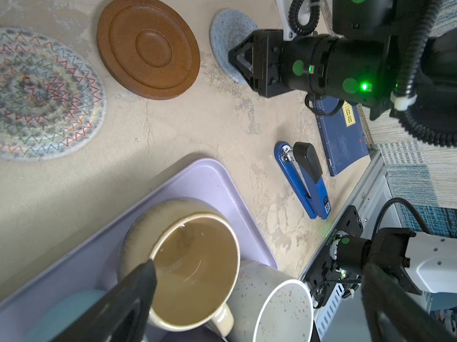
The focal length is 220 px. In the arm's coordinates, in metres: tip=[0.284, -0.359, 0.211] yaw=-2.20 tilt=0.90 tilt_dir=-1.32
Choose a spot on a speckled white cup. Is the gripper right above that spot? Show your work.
Speckled white cup: at (278, 305)
Going straight down, the gripper lands at: (151, 227)
Gap right in the image ≈ 0.132 m
Gap up in the image ≈ -0.088 m
Image right, in the arm's axes = (cos(yaw), sin(yaw)) = (cos(-2.20), sin(-2.20)) = (-0.589, -0.808)
Image up, in the arm's axes = (-sin(yaw), cos(yaw)) = (0.808, -0.589)
Move = gap right × image right + gap up × image up = 0.132 × (-0.589, -0.808) + (-0.088) × (0.808, -0.589) = (-0.149, -0.055) m
Goal = tip + move = (0.284, -0.359) + (-0.149, -0.055) = (0.135, -0.414) m
Distance to move = √((-0.149)² + (-0.055)²) = 0.159 m
Lined up (within 0.02 m)? 0.159 ≥ 0.02, so no
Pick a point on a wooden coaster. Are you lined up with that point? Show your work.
Wooden coaster: at (147, 42)
Going straight down, the gripper lands at: (151, 227)
Gap right in the image ≈ -0.023 m
Gap up in the image ≈ 0.188 m
Image right, in the arm's axes = (cos(yaw), sin(yaw)) = (cos(-2.20), sin(-2.20)) = (-0.589, -0.808)
Image up, in the arm's axes = (-sin(yaw), cos(yaw)) = (0.808, -0.589)
Move = gap right × image right + gap up × image up = -0.023 × (-0.589, -0.808) + 0.188 × (0.808, -0.589) = (0.165, -0.092) m
Goal = tip + move = (0.284, -0.359) + (0.165, -0.092) = (0.449, -0.451) m
Distance to move = √(0.165² + (-0.092)²) = 0.189 m
Lined up (within 0.02 m)? 0.189 ≥ 0.02, so no
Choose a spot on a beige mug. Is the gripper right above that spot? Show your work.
Beige mug: at (193, 266)
Going straight down, the gripper lands at: (151, 227)
Gap right in the image ≈ 0.035 m
Gap up in the image ≈ -0.035 m
Image right, in the arm's axes = (cos(yaw), sin(yaw)) = (cos(-2.20), sin(-2.20)) = (-0.589, -0.808)
Image up, in the arm's axes = (-sin(yaw), cos(yaw)) = (0.808, -0.589)
Move = gap right × image right + gap up × image up = 0.035 × (-0.589, -0.808) + (-0.035) × (0.808, -0.589) = (-0.049, -0.008) m
Goal = tip + move = (0.284, -0.359) + (-0.049, -0.008) = (0.235, -0.367) m
Distance to move = √((-0.049)² + (-0.008)²) = 0.050 m
Lined up (within 0.02 m)? 0.050 ≥ 0.02, so no
